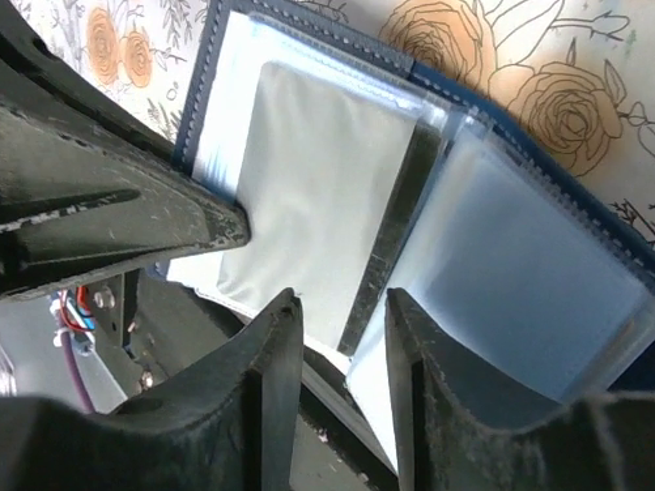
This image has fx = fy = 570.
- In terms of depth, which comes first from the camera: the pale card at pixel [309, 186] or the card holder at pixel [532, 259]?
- the card holder
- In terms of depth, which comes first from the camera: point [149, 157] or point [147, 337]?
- point [149, 157]
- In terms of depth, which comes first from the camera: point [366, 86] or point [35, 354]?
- point [366, 86]
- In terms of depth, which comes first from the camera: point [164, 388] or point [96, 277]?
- point [164, 388]
